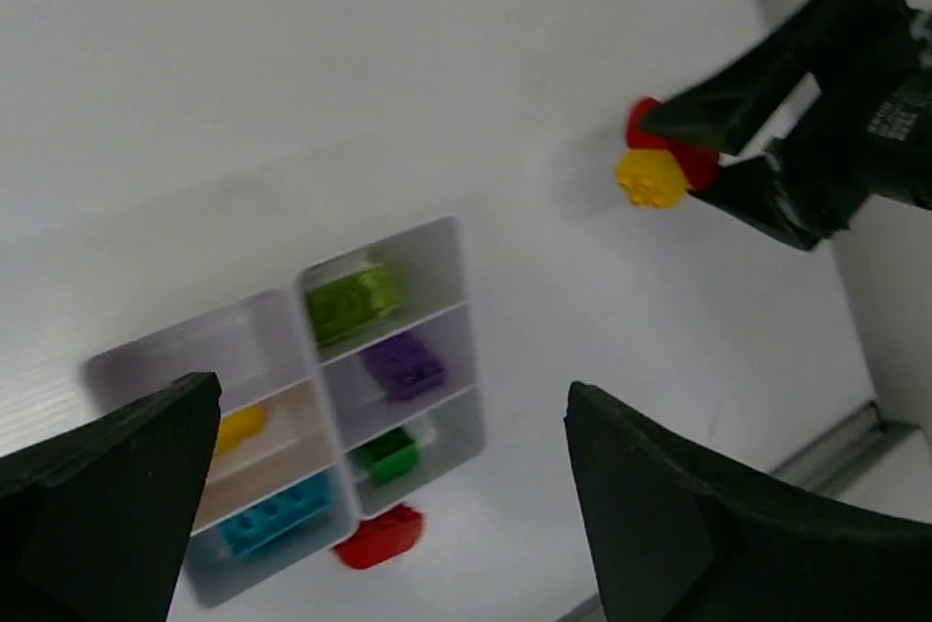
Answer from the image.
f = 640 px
[request] Should the camera swing right or left to carry the yellow lego @ (652, 177) away from the centre of the view?
[reply] left
[request] To help someone find the yellow lego @ (652, 177), should I tell them to look left of the green lego @ (387, 457) in the image?
[reply] no
[request] Sweeping upward from the bottom border of the picture, would the green lego @ (387, 457) be reached after the yellow lego @ (652, 177)?
[reply] no
